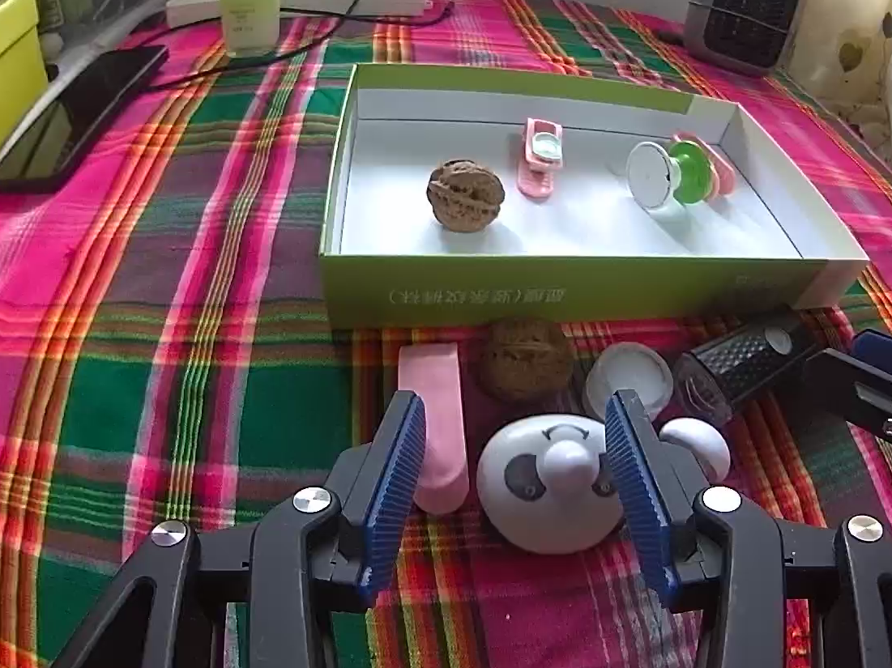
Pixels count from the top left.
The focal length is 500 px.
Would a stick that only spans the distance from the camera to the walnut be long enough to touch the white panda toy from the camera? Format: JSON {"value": "yes"}
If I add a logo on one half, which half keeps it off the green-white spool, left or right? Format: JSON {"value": "left"}
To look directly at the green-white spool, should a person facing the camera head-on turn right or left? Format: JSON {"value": "left"}
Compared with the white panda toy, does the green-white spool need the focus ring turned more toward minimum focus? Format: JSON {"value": "no"}
